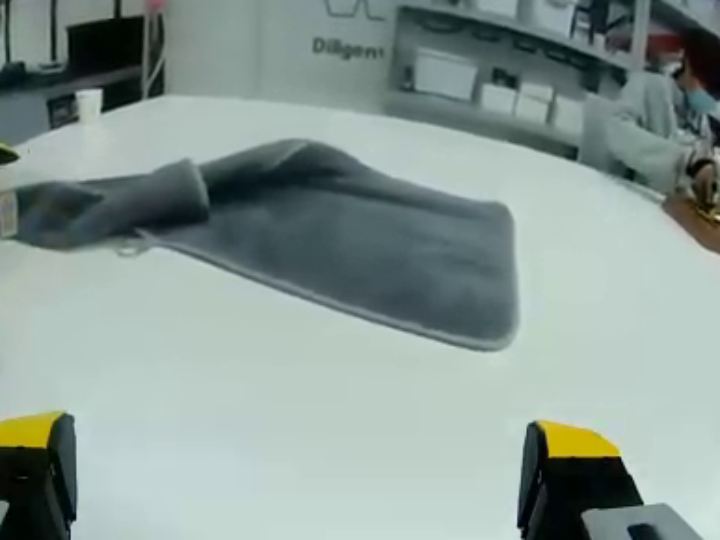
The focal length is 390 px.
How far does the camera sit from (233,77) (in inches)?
98.93

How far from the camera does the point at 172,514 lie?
158 millimetres

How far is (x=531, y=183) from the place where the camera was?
769mm

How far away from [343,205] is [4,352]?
40.1cm

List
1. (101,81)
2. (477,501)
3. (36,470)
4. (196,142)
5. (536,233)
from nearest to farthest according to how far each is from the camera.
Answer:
(36,470)
(477,501)
(536,233)
(196,142)
(101,81)

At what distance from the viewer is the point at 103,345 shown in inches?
9.42

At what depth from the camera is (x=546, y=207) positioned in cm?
64.9

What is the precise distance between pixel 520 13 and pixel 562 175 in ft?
4.88

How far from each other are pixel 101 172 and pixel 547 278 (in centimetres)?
64.6

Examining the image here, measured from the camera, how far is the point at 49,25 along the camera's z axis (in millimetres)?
2645

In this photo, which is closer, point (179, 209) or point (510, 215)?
point (179, 209)

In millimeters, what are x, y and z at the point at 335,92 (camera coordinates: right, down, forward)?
(-139, -1267, 2620)

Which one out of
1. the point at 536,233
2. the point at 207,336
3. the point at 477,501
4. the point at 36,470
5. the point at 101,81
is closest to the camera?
the point at 36,470

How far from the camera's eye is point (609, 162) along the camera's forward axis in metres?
1.23

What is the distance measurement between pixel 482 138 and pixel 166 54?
2485 mm

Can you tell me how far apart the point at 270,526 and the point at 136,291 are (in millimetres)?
228

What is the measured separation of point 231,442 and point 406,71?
259.3 centimetres

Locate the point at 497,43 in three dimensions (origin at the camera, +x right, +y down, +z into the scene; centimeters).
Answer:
(102.9, -152.3, 230.6)

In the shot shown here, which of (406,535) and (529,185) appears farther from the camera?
(529,185)

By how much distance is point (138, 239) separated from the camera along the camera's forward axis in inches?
14.19

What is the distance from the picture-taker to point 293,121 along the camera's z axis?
906 millimetres

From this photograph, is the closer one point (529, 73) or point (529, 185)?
point (529, 185)

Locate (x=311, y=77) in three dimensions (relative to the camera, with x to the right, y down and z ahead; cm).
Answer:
(-30.7, -137.6, 256.9)
